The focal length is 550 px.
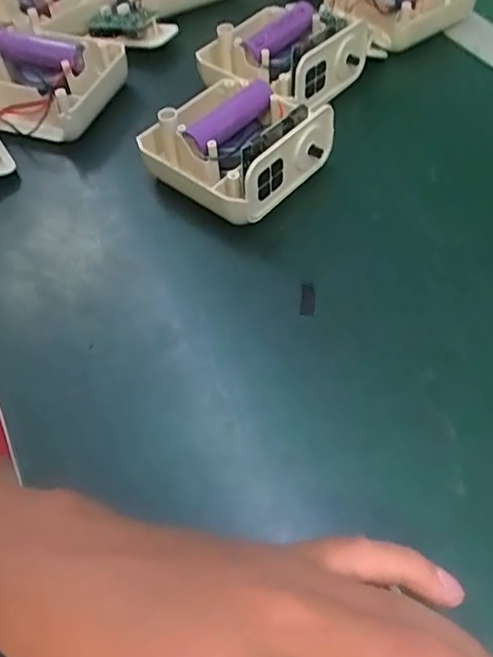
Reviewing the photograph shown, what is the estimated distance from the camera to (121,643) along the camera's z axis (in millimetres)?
158

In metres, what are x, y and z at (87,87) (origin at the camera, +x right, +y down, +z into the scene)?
(-0.113, -0.172, 0.394)

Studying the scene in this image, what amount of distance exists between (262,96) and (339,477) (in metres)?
0.233

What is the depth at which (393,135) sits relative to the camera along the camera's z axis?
0.378 meters

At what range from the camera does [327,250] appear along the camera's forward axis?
311 mm

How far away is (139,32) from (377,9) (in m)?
0.195

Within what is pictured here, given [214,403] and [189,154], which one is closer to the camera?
[214,403]

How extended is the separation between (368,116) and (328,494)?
10.91 inches

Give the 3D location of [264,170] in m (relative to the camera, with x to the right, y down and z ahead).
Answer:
(0.010, -0.088, 0.308)

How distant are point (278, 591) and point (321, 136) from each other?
25.9cm

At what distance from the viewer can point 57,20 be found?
0.471 meters

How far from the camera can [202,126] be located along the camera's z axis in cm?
32.6

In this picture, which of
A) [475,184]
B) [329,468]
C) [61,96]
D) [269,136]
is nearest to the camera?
[329,468]

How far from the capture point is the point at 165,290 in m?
0.307

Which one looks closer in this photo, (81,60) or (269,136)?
(269,136)

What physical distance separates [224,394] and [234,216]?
110mm

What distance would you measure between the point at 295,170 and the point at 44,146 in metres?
0.188

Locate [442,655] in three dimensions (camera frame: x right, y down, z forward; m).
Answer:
(0.055, 0.092, 0.156)

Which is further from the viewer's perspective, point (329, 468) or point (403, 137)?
point (403, 137)

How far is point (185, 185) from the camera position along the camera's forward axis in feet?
1.093

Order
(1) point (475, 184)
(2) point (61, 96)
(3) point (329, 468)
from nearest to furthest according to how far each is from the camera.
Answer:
(3) point (329, 468) → (1) point (475, 184) → (2) point (61, 96)

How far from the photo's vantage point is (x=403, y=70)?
44.4cm

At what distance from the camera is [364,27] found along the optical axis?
0.390m
